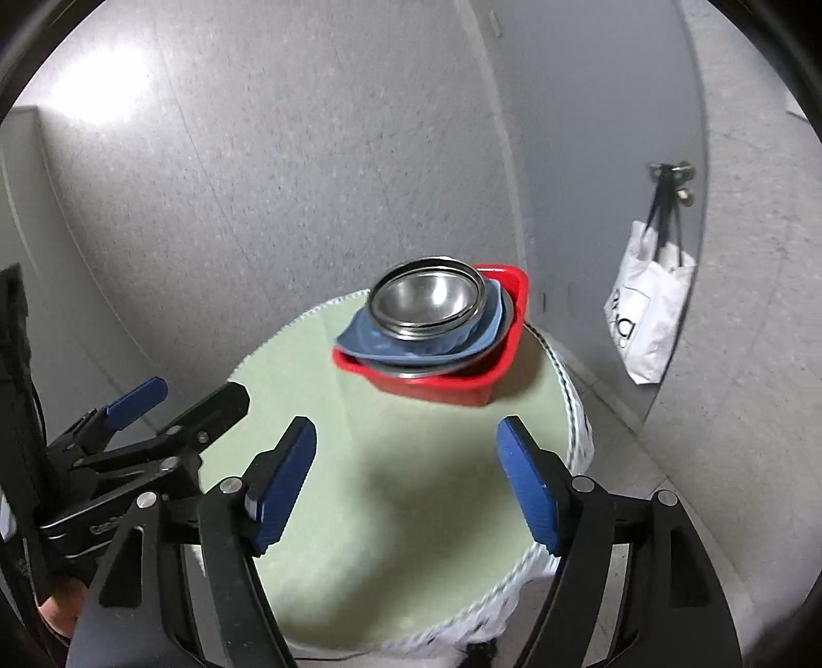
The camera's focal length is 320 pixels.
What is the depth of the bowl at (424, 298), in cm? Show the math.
Real size ≈ 13.8 cm
Edge pixels: (368, 313), (484, 283)
Apparent size = √((484 − 368)² + (313 − 283)²) = 120 px
Depth = focal length × real size / apparent size = 320 × 13.8 / 120 = 36.8 cm
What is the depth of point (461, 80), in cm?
93.7
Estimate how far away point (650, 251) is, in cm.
67.2
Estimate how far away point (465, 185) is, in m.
1.222
